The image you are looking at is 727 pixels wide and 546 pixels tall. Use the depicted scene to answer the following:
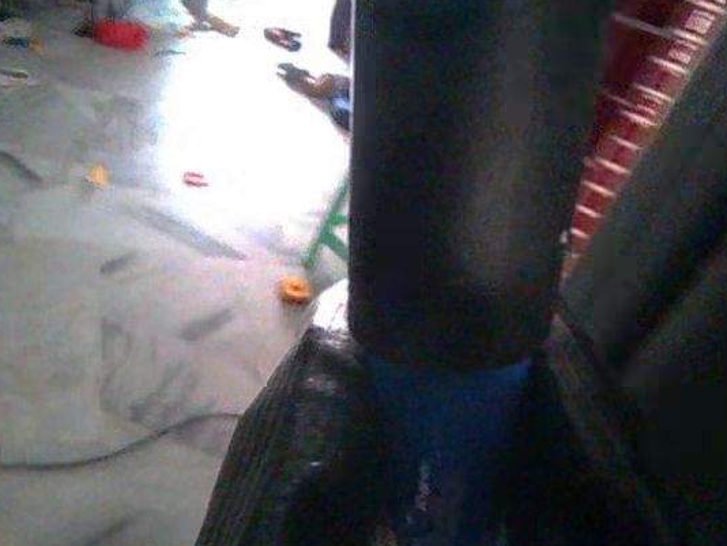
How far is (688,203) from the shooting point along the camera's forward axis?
1.302 ft

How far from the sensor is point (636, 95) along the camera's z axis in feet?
1.356

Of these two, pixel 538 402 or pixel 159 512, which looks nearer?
pixel 538 402

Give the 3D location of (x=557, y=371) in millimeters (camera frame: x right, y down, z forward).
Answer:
(23, 12, 65)

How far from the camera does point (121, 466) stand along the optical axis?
2.939 feet

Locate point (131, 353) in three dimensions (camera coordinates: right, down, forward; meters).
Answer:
(-0.449, 0.155, 1.084)

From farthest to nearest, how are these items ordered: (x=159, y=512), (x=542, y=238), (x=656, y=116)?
(x=159, y=512)
(x=656, y=116)
(x=542, y=238)

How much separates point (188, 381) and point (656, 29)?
94.9cm

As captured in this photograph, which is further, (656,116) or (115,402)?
(115,402)

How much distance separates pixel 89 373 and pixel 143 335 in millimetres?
140

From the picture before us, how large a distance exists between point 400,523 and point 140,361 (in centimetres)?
110.1

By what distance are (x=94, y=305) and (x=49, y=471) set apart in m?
0.389

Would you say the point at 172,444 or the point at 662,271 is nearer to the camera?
the point at 662,271

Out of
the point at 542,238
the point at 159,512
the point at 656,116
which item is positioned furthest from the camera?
the point at 159,512

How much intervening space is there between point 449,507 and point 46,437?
1.000m

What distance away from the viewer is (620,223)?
1.386 feet

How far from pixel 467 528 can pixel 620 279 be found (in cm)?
41.2

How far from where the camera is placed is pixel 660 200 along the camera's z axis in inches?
15.79

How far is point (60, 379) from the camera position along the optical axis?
990mm

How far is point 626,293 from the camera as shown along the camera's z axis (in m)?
0.444

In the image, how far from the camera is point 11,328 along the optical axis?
104.7cm

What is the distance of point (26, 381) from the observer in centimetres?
96.4

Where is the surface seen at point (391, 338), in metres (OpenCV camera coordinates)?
(0.003, 0.007, 0.063)
